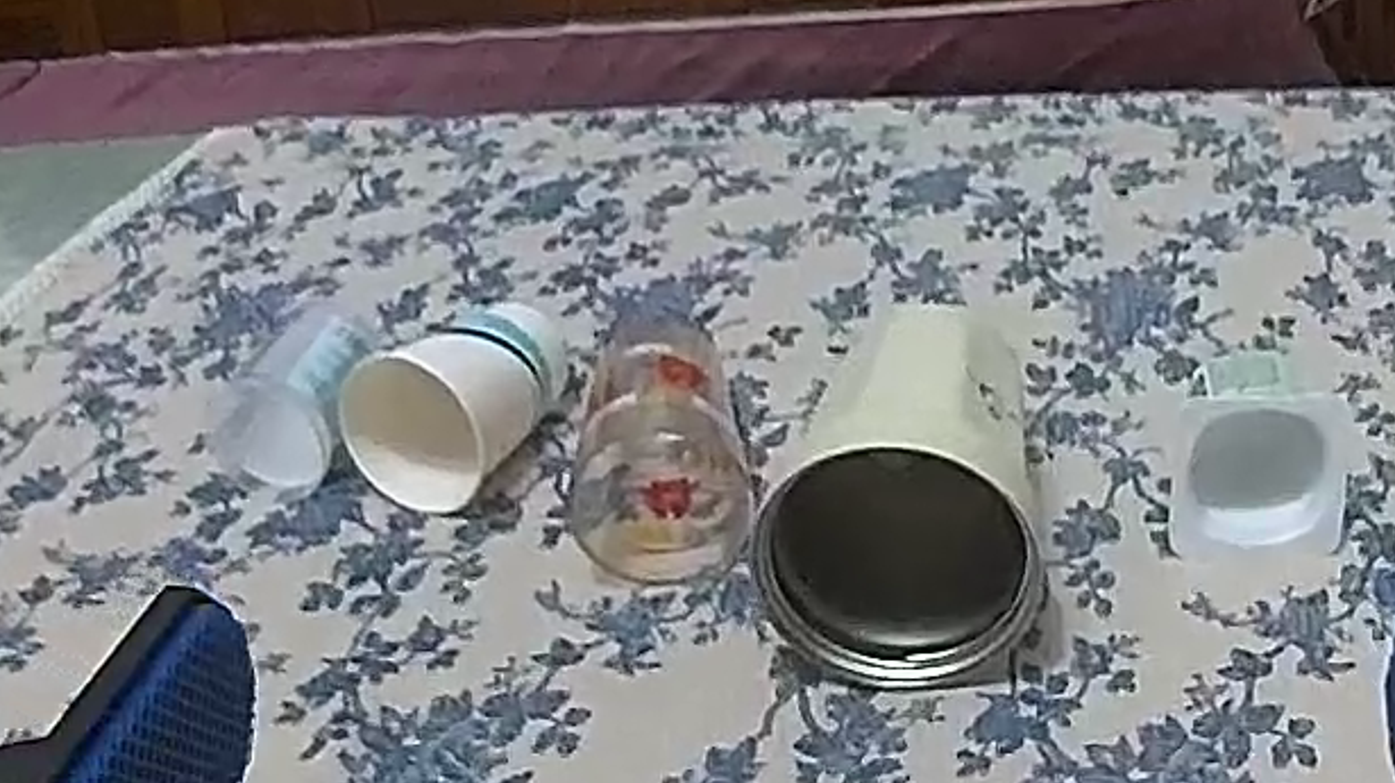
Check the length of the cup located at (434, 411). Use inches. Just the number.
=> 3.9
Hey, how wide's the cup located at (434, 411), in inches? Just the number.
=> 2.4
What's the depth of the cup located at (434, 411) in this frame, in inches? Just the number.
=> 20.9
